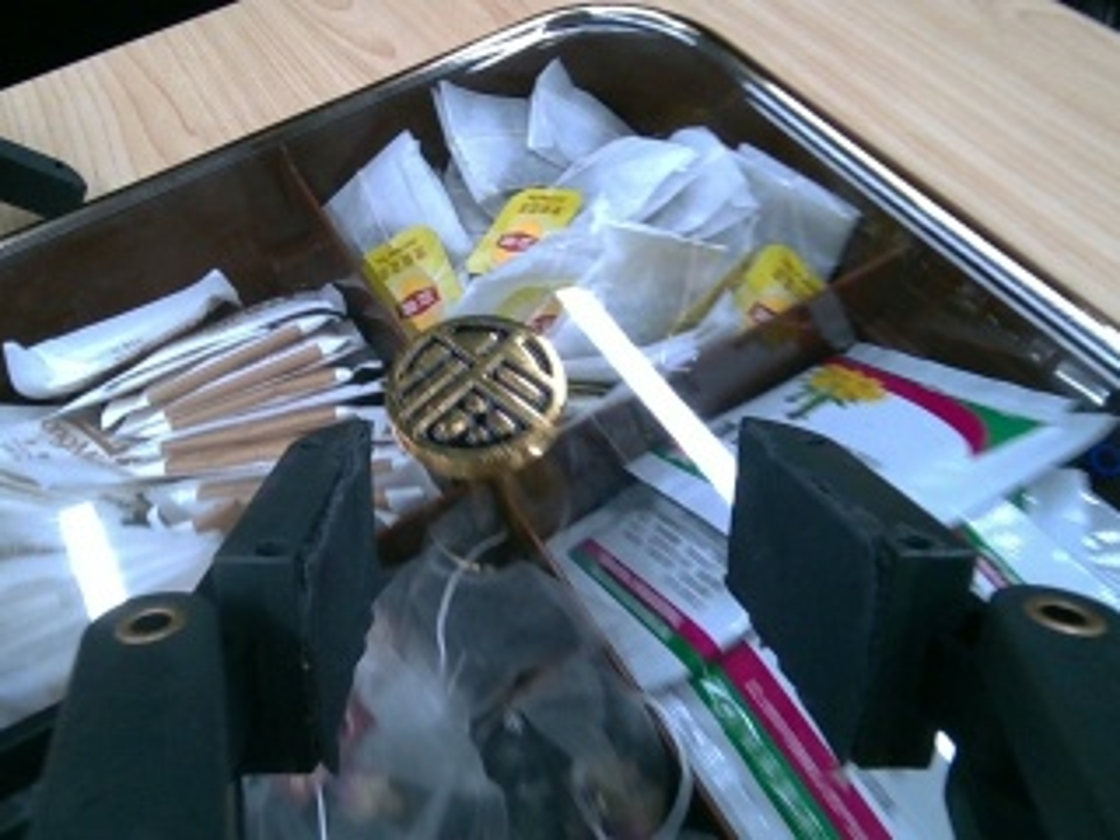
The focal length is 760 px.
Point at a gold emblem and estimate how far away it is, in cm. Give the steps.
Location: (477, 383)
Endpoints: (390, 397), (565, 397)
Span in the image = 565 − 390 = 175 px
True span ≈ 3.1 cm
Distance from the camera = focal length × true span / span in the image = 760 × 3.1 / 175 = 13.5 cm
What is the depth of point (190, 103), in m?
0.335
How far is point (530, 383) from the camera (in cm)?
13.7
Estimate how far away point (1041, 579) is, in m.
0.142
